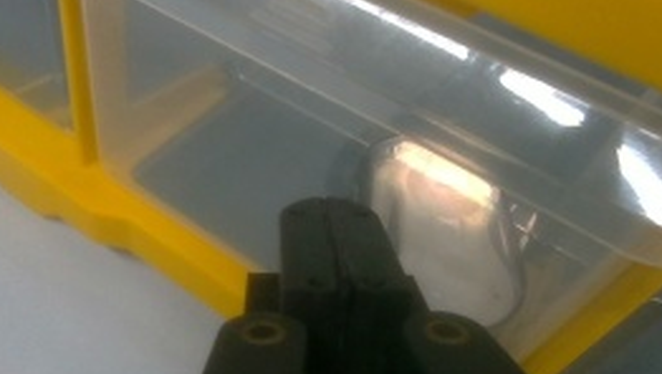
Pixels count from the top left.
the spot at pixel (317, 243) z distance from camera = 9 cm
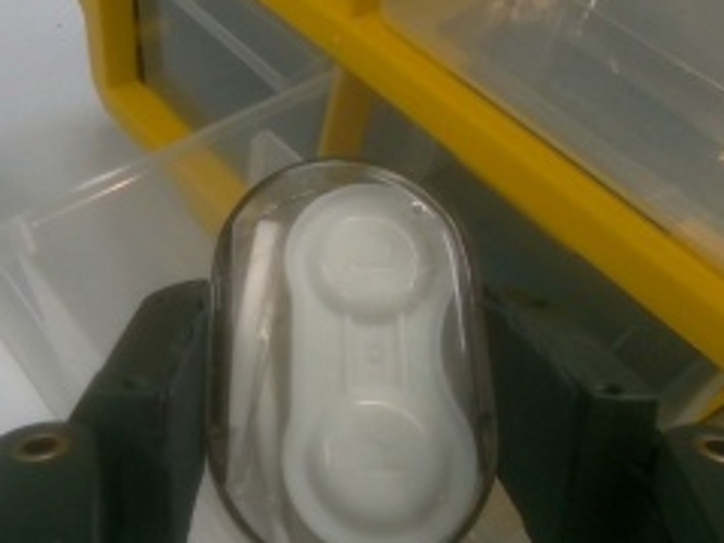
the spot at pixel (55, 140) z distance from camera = 28 cm
